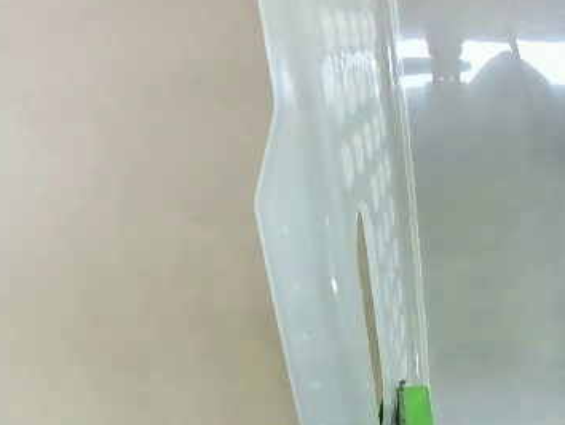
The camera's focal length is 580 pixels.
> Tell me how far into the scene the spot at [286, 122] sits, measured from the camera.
about 3.6 in
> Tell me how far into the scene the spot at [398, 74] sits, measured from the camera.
about 6.1 in
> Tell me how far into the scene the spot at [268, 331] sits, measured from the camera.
about 7.6 in
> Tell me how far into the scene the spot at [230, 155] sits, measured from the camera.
about 6.9 in
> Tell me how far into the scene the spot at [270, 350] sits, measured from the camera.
about 7.7 in
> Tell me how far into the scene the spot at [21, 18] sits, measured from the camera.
about 7.0 in
